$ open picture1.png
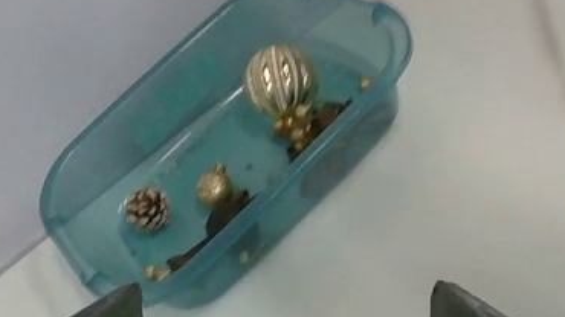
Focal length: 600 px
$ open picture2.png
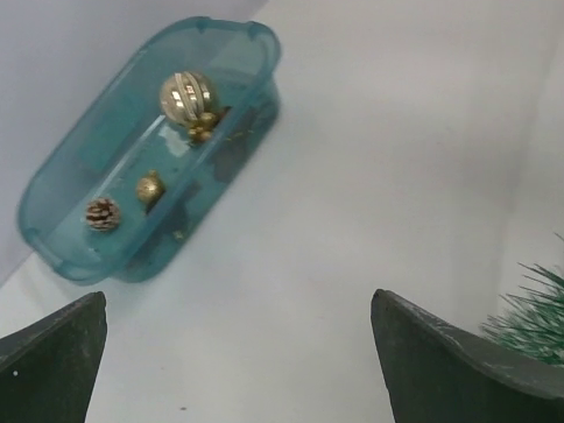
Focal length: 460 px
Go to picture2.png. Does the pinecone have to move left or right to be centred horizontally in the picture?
Right
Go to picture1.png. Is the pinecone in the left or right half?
Left
